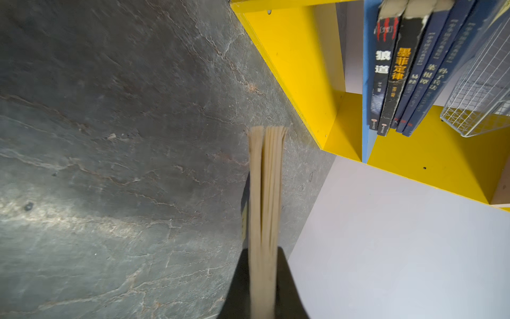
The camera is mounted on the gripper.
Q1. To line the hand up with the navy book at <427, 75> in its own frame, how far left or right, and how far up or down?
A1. right: 5.9 inches, up: 3.0 inches

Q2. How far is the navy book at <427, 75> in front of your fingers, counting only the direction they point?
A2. 4.1 inches

